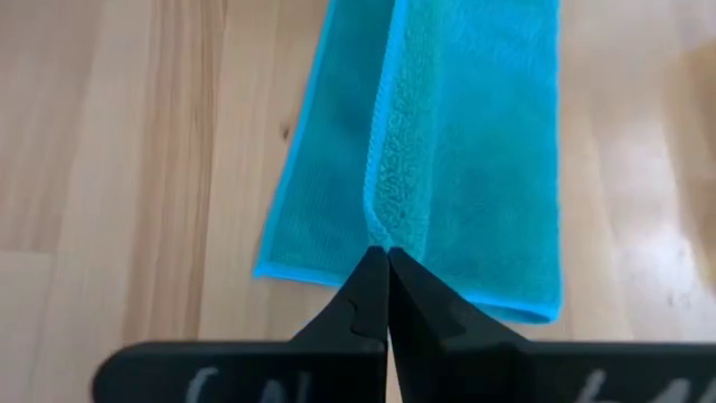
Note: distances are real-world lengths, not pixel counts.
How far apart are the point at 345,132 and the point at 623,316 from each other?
0.648 ft

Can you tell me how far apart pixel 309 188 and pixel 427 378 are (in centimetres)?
10.6

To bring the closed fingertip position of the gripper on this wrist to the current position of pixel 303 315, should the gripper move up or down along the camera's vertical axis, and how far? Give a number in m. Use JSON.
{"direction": "down", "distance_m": 0.027}

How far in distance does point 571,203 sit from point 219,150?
0.658ft

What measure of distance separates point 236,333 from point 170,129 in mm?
84

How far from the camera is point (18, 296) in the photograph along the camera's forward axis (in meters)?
0.116

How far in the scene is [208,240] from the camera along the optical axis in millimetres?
141

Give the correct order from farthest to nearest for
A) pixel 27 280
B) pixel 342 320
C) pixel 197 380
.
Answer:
pixel 27 280 > pixel 342 320 > pixel 197 380

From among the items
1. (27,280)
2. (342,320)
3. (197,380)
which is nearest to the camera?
(197,380)

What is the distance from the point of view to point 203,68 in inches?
6.12

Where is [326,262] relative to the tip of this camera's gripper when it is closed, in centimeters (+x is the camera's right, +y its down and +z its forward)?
(-2.3, 0.6, 4.2)

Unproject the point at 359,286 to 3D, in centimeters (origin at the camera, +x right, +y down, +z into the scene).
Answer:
(0.0, 1.7, 7.5)

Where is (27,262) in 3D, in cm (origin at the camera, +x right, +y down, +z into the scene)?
(-10.9, 2.0, 11.9)

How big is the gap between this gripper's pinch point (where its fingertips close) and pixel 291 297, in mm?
57

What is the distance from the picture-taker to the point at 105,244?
12.8cm

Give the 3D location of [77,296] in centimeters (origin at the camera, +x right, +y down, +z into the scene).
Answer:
(-9.5, 3.2, 12.2)

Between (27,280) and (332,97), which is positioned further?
(332,97)

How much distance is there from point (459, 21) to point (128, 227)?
196 millimetres

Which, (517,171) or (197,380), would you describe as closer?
(197,380)

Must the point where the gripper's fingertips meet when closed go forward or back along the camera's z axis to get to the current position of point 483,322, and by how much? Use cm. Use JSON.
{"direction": "back", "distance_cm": 4.8}

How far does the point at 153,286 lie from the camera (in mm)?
131

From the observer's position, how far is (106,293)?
125mm

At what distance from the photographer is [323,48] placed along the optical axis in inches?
7.02

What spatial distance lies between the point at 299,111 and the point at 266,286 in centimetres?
7.9

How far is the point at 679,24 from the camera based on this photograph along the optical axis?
327 millimetres

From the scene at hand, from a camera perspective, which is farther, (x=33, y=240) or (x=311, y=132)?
(x=311, y=132)

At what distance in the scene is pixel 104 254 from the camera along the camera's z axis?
127 mm
